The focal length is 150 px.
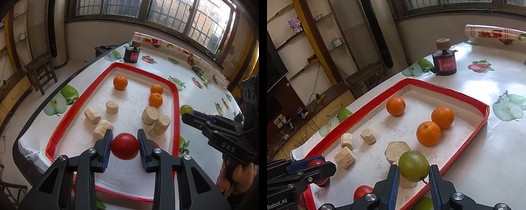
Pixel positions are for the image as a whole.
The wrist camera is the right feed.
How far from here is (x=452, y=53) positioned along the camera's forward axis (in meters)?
0.332

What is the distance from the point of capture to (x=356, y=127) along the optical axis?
29.1 centimetres

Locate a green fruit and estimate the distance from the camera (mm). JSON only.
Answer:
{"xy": [414, 166], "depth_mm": 106}

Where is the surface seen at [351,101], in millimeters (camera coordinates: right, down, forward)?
(-554, -62, 1790)

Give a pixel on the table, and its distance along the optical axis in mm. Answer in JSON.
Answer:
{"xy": [517, 157], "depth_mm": 138}

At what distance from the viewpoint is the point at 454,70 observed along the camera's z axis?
354mm

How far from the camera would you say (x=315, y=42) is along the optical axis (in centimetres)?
160.3

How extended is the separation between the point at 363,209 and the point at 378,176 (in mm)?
137

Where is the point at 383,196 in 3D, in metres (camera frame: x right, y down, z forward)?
(-0.009, 0.052, 0.074)

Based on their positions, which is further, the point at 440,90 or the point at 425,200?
the point at 440,90

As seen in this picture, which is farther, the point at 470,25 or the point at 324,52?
the point at 324,52

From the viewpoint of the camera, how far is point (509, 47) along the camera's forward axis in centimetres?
38.8

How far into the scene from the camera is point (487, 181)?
134mm

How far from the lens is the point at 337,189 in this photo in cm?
19.1

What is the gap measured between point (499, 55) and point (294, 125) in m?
1.978

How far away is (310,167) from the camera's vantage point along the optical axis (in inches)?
5.25

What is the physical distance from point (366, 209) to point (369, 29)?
6.560 ft

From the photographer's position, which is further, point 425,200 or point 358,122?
point 358,122

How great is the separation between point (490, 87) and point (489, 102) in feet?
0.182
